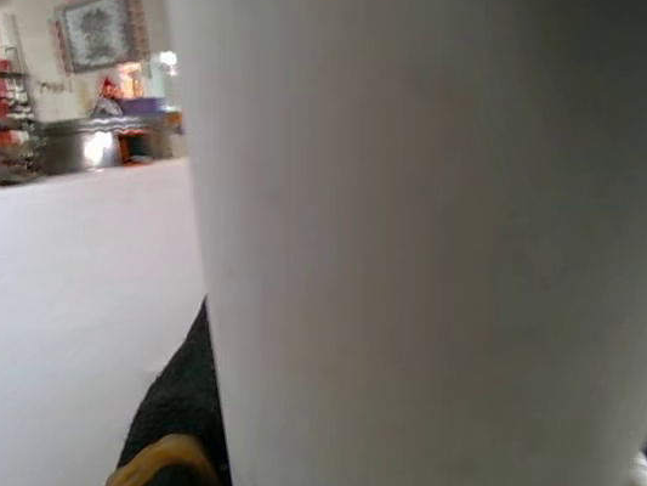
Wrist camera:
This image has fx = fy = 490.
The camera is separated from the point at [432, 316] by 2.2 in.
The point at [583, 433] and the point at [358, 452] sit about 1.1 in from each other.
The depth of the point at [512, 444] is 2.4 in.
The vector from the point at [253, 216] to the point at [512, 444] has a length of 1.7 in.
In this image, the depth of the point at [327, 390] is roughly 2.4 in.
